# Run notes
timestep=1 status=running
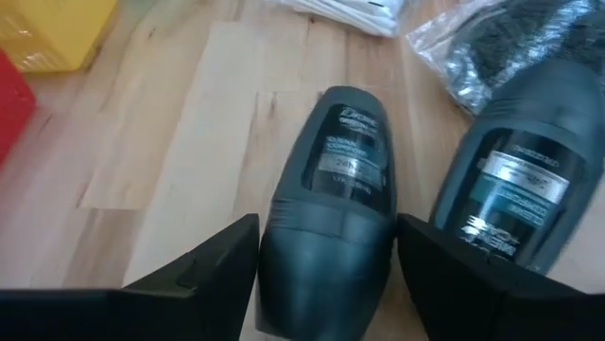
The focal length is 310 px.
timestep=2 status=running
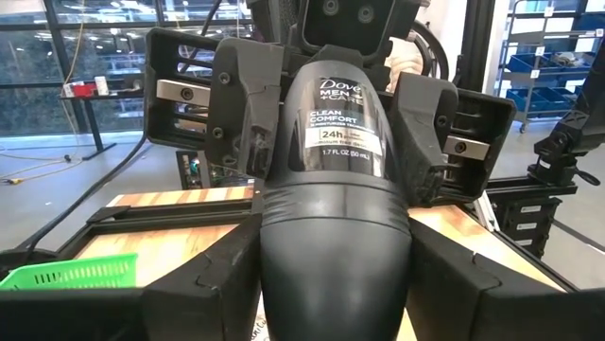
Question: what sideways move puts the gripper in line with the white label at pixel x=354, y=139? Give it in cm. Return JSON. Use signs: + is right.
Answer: {"right_cm": 0.5}

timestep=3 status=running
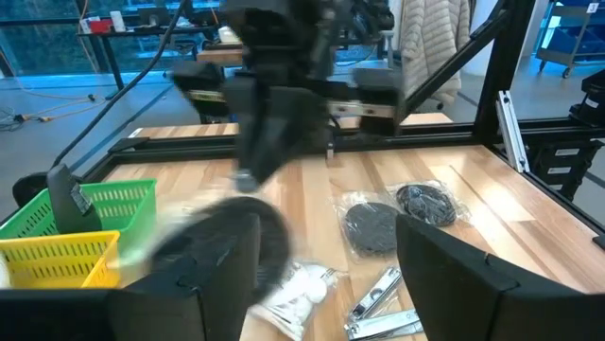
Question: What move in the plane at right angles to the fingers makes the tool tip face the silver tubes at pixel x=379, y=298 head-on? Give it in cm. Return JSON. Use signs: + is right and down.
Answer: {"right_cm": 6.5, "down_cm": 17.0}

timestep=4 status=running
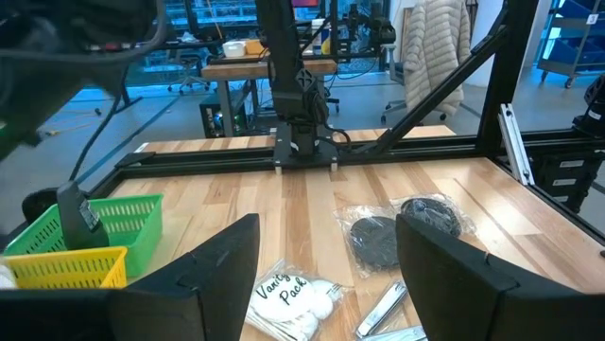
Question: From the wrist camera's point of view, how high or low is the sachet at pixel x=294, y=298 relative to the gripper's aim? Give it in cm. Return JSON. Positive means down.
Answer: {"down_cm": 16.6}

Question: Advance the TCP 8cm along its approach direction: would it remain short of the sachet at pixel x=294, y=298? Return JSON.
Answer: {"estimate": true}

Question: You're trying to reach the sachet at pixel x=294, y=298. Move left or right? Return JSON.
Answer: {"estimate": "left"}

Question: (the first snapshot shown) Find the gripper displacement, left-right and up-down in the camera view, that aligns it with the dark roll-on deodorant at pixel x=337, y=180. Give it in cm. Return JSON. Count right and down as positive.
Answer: {"right_cm": 0.1, "down_cm": -1.7}

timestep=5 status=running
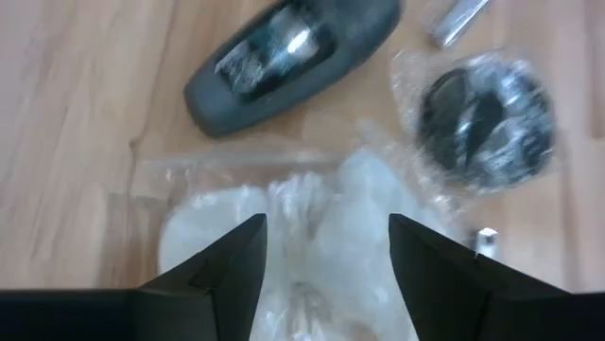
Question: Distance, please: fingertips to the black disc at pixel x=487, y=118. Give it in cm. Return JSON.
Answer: {"estimate_cm": 12.9}

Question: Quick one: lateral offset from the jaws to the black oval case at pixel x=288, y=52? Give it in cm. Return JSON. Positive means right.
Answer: {"right_cm": -1.7}

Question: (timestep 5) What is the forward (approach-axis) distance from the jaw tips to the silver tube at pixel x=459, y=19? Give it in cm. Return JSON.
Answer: {"estimate_cm": 12.8}

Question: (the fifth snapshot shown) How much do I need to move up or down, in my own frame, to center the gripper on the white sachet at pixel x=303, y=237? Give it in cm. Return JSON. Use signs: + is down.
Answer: {"down_cm": 1.8}

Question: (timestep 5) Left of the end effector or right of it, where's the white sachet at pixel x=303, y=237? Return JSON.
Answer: {"estimate": "left"}

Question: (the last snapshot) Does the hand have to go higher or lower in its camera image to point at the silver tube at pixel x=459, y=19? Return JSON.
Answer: {"estimate": "up"}

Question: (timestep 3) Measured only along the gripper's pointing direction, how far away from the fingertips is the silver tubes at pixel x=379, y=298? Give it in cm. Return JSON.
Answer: {"estimate_cm": 15.1}

